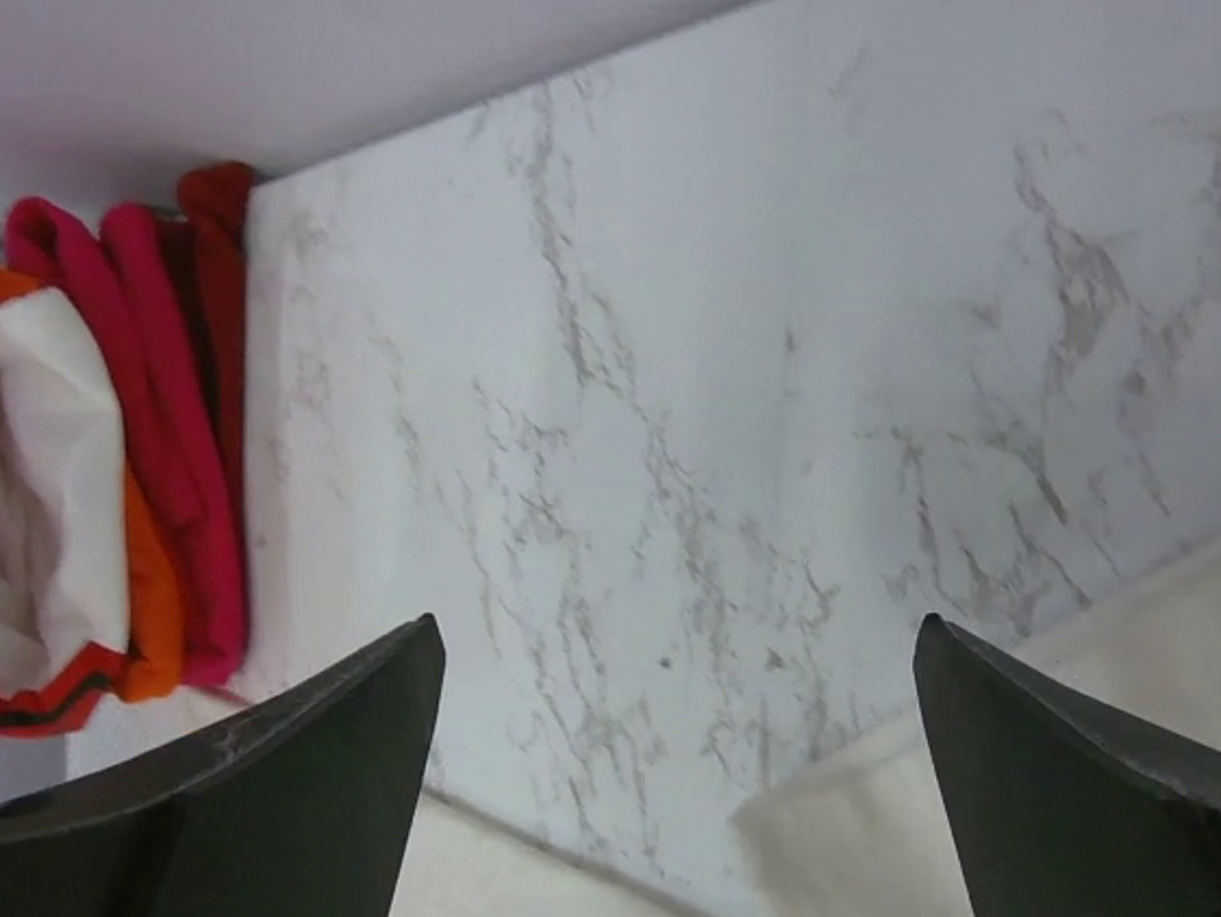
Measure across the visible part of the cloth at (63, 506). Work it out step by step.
Real size ≈ 18.0 cm
Edges: (63, 296), (63, 731)
Apparent size = 731 - 296 = 435 px
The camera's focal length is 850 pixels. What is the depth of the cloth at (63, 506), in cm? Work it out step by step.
Distance = focal length · real size / apparent size = 850 · 18.0 / 435 = 35.2 cm
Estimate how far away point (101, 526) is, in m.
0.353
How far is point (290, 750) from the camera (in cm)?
9.3
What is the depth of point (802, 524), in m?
0.216
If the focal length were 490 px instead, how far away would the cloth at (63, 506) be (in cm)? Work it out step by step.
Distance = focal length · real size / apparent size = 490 · 18.0 / 435 = 20.3 cm
